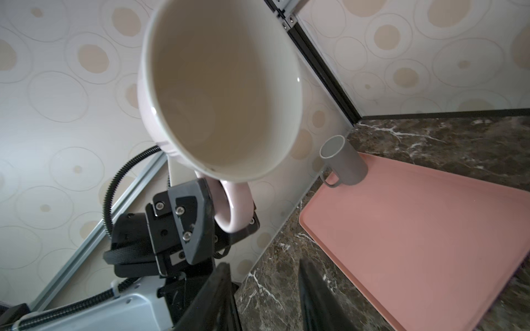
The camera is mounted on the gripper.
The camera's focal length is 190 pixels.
Would tapping the pink tray seen at (x=424, y=233) from the left move it closer to the middle of the image?
no

If the camera rolled a half turn around its lens axis, which side of the image would the pink tray seen at (x=424, y=233) be on, left or right?
left

